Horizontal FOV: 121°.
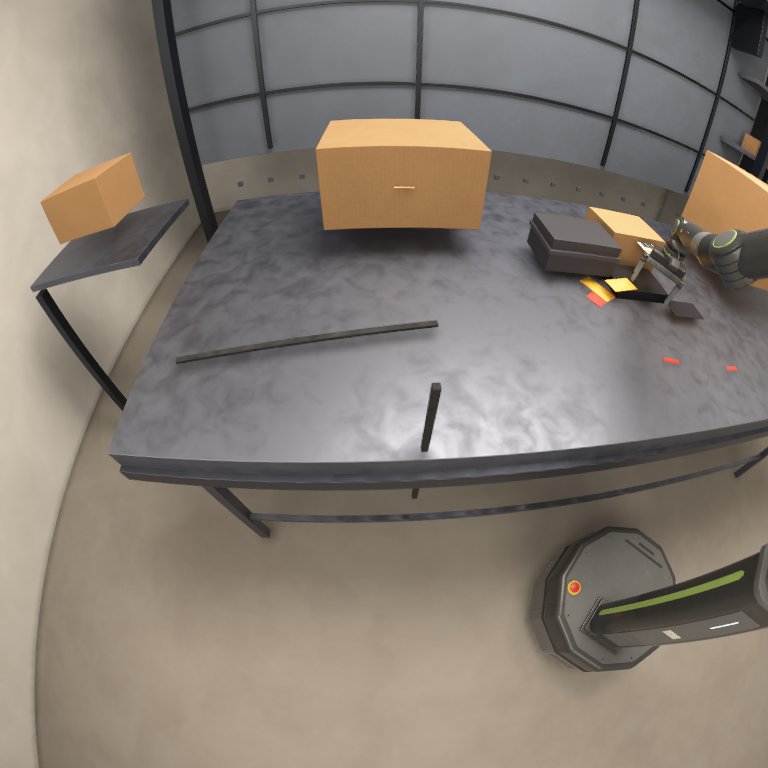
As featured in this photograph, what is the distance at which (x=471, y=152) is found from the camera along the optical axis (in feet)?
2.27

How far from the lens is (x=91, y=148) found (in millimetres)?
1284

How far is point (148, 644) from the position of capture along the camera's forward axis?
937 mm

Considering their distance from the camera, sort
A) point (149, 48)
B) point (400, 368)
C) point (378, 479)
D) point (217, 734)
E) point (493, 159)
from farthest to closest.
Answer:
point (493, 159), point (149, 48), point (217, 734), point (400, 368), point (378, 479)

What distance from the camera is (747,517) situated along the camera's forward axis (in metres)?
1.15

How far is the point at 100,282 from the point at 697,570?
136.52 inches

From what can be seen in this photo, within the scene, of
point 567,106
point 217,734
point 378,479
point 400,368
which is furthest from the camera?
point 567,106

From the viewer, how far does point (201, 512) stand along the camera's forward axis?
1304mm

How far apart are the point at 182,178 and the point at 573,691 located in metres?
4.05

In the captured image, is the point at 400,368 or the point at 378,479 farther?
the point at 400,368

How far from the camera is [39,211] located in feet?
3.41

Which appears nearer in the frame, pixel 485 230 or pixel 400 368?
pixel 400 368

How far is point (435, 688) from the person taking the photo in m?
0.92

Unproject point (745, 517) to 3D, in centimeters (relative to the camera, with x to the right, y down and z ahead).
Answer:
(194.2, 71.7, 115.4)

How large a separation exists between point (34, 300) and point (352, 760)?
2.30m

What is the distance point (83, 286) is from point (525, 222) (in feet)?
7.16

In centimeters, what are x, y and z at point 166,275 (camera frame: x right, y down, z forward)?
(-166.7, -83.2, 235.2)

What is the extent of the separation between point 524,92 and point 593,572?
6.865ft

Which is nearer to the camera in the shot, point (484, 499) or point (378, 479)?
point (378, 479)

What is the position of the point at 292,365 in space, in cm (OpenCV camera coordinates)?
(-17.8, -3.6, 69.1)

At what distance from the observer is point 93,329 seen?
62.84 inches

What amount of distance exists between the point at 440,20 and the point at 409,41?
0.608 feet

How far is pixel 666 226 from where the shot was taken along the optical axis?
4.031 feet
